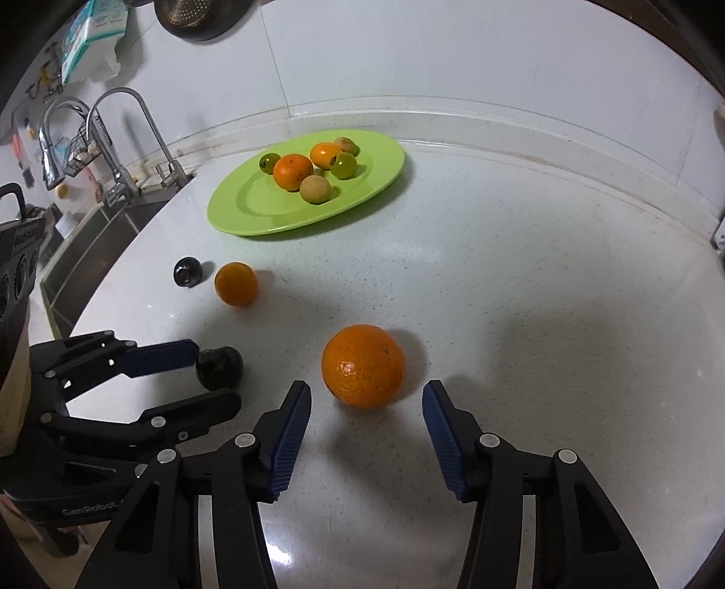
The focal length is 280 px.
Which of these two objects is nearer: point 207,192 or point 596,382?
point 596,382

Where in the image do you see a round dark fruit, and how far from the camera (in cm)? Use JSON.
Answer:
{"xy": [187, 271], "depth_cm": 20.1}

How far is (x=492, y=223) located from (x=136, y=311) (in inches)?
13.75

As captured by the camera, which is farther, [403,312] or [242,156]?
[242,156]

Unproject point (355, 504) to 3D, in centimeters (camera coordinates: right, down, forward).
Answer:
(-0.5, 9.4, 11.3)

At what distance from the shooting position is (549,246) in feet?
0.611

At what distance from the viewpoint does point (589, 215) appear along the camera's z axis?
0.204 metres

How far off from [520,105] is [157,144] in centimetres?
74.0

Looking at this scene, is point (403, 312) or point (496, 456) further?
point (403, 312)

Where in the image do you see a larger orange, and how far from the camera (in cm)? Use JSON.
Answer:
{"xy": [363, 366], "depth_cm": 11.7}

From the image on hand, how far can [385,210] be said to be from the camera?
0.232m

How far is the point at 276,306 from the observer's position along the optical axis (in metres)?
0.188

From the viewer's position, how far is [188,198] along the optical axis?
338mm

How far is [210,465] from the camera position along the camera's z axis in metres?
0.064

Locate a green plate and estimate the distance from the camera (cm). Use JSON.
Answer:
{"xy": [381, 181], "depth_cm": 22.7}

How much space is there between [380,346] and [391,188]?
0.613ft

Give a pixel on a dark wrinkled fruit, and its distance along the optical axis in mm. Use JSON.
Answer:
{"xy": [221, 368], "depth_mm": 139}

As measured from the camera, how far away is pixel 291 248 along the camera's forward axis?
0.725 feet

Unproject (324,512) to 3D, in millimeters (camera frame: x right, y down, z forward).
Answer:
(-21, 99, 112)

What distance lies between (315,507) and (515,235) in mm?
232

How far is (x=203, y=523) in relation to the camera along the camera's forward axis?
0.351 feet
